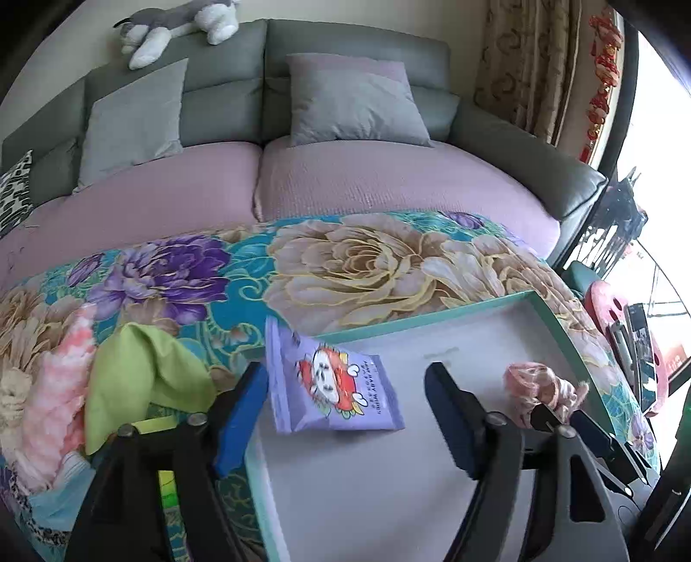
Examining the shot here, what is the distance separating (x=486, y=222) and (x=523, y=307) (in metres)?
0.213

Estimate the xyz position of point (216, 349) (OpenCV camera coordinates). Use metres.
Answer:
(-0.109, 0.044, 0.204)

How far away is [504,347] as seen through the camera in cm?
21.9

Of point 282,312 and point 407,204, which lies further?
point 407,204

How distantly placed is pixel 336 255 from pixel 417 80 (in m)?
0.980

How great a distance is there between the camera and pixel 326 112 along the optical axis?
57.5cm

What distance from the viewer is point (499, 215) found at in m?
0.477

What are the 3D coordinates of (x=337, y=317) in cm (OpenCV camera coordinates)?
(-0.6, 1.8, 23.9)

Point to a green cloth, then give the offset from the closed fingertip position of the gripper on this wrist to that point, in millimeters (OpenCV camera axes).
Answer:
(138, 381), offset (-153, 27, 16)

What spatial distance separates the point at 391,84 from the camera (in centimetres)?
60.9

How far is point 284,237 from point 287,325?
0.132m

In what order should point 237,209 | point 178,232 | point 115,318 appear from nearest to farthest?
point 115,318
point 178,232
point 237,209

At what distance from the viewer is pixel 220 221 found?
0.369 m

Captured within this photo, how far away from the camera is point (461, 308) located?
212 mm

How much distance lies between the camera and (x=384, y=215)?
37.3 cm

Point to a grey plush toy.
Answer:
[172,26]

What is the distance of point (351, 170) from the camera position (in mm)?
483

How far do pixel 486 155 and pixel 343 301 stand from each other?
85.9 centimetres

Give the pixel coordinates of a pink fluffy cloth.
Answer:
[60,389]

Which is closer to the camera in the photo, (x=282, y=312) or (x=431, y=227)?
(x=282, y=312)
